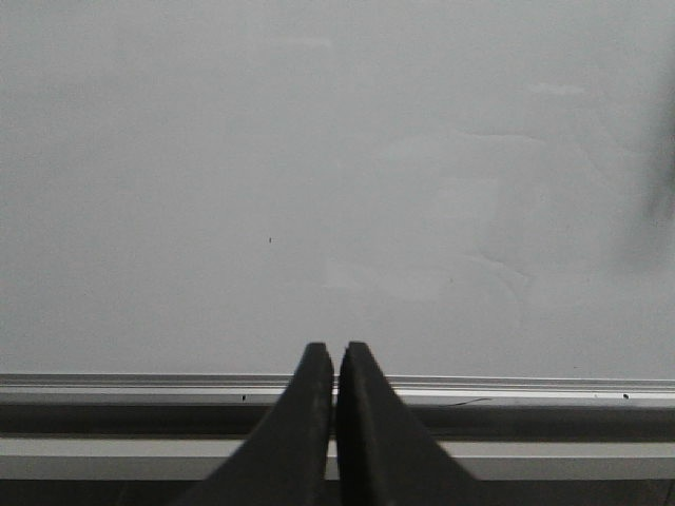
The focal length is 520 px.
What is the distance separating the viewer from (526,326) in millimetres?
300

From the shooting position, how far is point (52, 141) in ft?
0.821

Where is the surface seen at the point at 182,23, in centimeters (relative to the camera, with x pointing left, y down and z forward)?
(7.0, -9.4, 23.6)

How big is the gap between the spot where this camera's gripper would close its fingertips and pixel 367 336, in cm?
18.2

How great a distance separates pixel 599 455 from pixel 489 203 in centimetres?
19.0

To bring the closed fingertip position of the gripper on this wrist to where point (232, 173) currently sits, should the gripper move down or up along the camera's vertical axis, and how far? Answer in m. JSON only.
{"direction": "up", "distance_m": 0.062}

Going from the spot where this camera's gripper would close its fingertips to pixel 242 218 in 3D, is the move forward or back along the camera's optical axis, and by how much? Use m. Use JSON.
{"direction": "forward", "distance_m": 0.151}

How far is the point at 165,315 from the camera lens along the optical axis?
11.14 inches

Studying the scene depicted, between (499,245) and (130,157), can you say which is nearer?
(130,157)

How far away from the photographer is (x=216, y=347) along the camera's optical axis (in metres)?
0.292

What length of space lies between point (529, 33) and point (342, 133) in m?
0.100

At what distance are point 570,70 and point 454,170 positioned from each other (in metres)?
0.072

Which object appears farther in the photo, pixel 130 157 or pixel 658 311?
pixel 658 311

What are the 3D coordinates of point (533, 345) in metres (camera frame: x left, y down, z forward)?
(-0.114, 0.066, 0.305)

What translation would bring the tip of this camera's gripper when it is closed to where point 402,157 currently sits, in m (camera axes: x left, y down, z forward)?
(-0.033, -0.071, 0.146)

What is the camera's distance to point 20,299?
0.905 ft

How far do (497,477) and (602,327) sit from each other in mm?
117

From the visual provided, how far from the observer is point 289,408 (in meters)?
0.083

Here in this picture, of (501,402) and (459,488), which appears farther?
(501,402)

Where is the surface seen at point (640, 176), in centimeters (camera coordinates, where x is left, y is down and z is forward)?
(-15.7, -2.9, 27.3)

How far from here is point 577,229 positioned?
28.1 centimetres

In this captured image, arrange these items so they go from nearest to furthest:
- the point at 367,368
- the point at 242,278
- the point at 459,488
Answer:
the point at 459,488 → the point at 367,368 → the point at 242,278

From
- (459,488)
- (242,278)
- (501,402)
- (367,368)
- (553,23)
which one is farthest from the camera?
(501,402)

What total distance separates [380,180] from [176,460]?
0.208 meters

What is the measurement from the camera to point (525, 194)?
0.273 metres

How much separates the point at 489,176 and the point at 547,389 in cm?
14.0

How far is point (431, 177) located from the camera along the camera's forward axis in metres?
0.267
